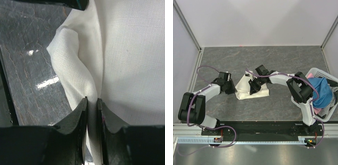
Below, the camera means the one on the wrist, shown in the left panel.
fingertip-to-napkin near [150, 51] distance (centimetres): 8
